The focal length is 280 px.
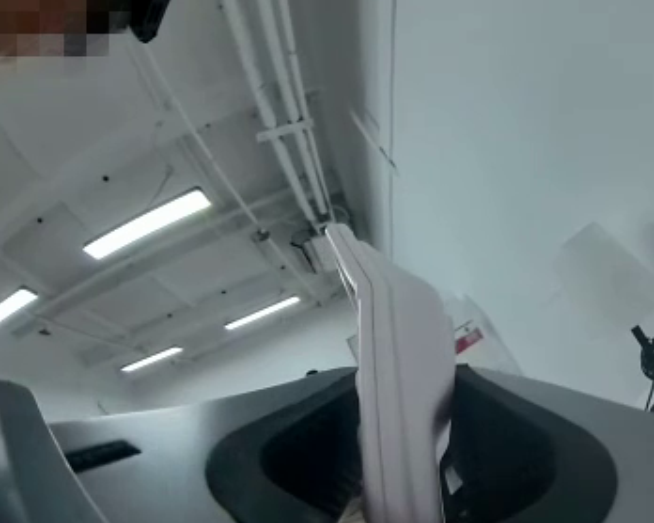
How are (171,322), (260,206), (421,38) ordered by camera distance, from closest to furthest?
(421,38), (260,206), (171,322)

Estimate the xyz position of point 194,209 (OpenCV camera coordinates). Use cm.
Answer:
(-107.2, -38.5, 231.6)

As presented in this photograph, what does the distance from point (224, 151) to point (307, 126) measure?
131.9 centimetres

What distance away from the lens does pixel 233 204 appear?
3.367m

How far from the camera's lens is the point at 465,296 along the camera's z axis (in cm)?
127.2

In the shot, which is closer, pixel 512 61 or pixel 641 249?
pixel 641 249

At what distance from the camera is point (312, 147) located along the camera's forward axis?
209.4cm

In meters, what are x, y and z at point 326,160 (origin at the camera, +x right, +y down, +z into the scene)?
(-0.048, -1.137, 3.192)

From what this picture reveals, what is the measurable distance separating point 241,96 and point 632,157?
9.464 ft

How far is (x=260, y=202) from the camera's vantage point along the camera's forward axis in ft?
10.749

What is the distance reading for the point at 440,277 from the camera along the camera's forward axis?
5.077ft

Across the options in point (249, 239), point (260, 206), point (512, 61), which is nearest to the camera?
point (512, 61)

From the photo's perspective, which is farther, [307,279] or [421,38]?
[307,279]

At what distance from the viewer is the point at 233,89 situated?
238.9 centimetres

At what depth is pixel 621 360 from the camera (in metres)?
0.439

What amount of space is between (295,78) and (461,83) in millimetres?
1209

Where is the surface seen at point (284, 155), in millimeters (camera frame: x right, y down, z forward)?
(-337, -766, 2076)

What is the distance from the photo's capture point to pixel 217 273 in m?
4.018

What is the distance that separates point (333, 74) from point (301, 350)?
166.88 inches

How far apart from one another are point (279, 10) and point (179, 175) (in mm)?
2121

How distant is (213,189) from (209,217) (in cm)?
35.1

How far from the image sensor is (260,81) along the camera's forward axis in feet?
5.046
